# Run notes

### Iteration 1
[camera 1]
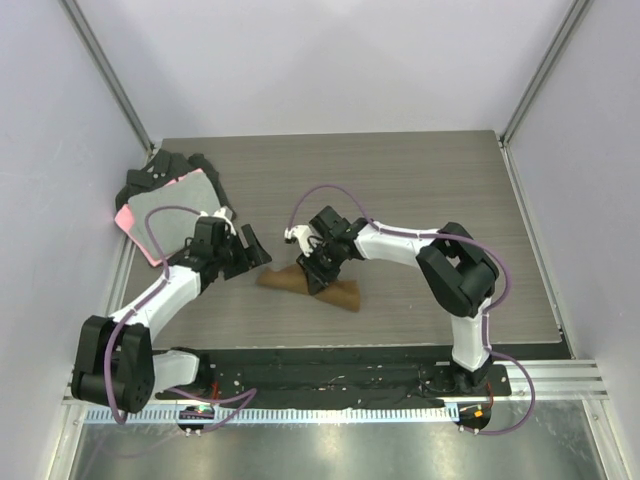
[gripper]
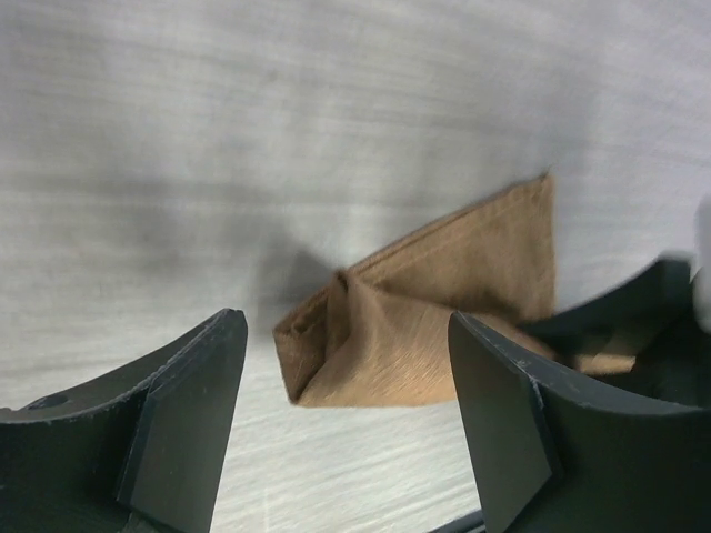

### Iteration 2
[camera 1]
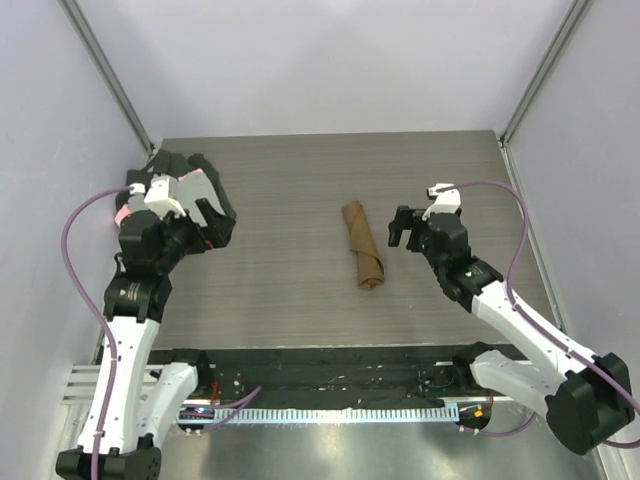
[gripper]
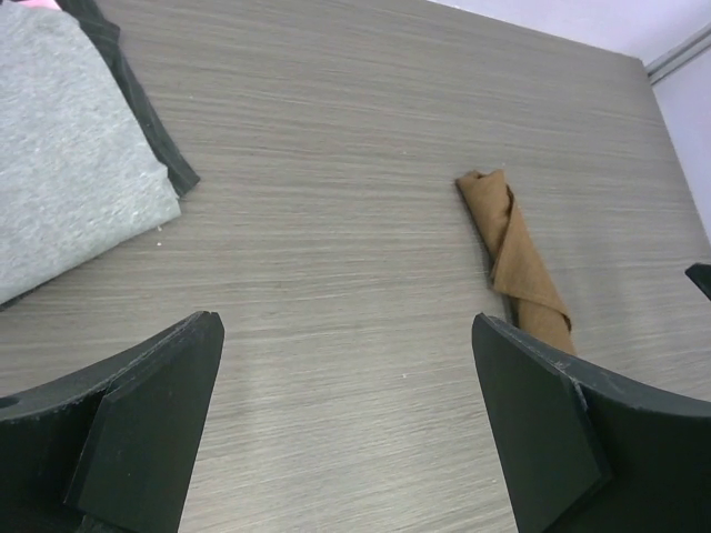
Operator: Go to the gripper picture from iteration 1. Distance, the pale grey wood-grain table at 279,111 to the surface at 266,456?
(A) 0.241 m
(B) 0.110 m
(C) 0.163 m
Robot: C
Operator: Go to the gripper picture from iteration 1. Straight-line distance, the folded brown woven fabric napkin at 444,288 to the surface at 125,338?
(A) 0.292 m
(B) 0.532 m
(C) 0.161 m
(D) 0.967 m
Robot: C
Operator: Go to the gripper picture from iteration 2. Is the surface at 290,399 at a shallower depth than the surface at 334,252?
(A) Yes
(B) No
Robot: A
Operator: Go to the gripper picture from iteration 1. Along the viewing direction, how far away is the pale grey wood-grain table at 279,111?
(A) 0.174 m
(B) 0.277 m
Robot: A
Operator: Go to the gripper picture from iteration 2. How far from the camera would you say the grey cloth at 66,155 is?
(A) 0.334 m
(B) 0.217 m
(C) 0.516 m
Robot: A
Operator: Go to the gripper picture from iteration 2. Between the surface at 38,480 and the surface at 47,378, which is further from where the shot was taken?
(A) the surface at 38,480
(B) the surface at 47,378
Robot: B
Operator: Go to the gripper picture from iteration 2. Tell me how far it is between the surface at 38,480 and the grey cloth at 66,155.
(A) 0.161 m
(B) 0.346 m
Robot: B
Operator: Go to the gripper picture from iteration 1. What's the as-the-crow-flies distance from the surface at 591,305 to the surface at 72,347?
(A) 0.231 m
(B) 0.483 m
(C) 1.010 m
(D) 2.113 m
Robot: A
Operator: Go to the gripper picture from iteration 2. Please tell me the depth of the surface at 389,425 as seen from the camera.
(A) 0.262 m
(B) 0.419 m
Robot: B
